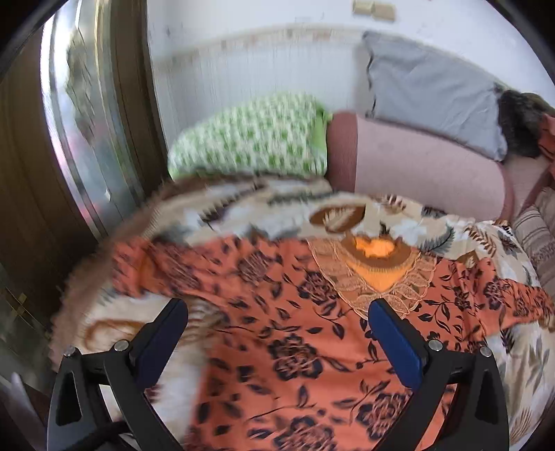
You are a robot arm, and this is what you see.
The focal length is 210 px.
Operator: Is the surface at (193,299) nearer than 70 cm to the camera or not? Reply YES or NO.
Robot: YES
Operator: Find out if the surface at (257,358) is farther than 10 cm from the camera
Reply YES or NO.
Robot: YES
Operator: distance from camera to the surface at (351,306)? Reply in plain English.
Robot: The depth is 31.7 cm.
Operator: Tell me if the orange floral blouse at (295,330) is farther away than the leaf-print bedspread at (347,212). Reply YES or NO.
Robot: NO
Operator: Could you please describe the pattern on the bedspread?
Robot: It has large leaf shapes in brown and grey on a pale background.
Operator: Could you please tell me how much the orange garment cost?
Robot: I'm sorry, but the photo doesn't show what the garment cost.
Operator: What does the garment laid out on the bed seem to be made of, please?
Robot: Thin woven fabric
